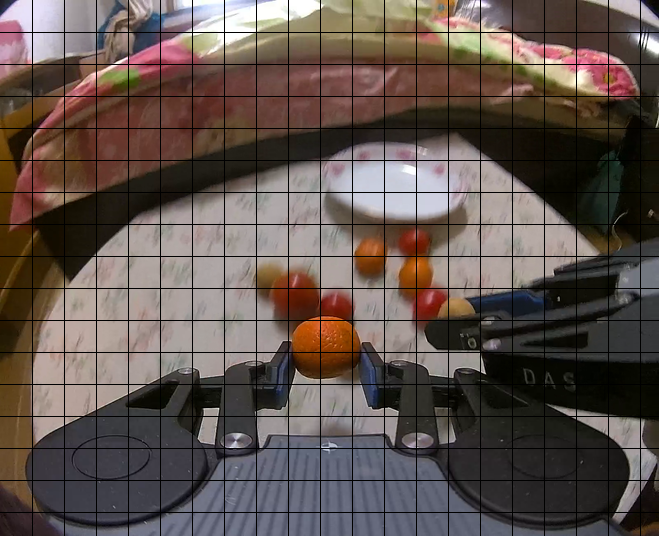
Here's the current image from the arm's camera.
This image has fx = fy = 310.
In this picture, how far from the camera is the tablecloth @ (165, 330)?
Approximately 10 inches.
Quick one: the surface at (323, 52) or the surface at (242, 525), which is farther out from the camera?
The surface at (323, 52).
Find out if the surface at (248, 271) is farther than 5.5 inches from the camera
Yes.
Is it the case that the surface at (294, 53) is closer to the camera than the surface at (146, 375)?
No.
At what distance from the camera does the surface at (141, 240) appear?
Approximately 14 inches.
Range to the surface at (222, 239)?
Approximately 13 inches.
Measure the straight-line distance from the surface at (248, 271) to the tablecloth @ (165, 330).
Approximately 4 inches.
